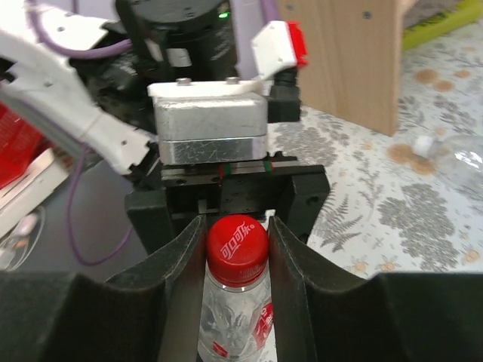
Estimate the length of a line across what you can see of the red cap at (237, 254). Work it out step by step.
True size ≈ 3.4 cm
Opposite edges: (237, 215), (237, 286)
Size in the image = 286 − 215 = 71 px
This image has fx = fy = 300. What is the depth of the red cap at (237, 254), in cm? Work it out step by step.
Distance = focal length × true size / size in the image = 300 × 3.4 / 71 = 14.4 cm
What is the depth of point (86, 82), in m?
0.25
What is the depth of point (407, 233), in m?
0.40
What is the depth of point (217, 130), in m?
0.11
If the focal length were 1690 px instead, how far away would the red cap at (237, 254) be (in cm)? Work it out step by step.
Distance = focal length × true size / size in the image = 1690 × 3.4 / 71 = 80.9 cm
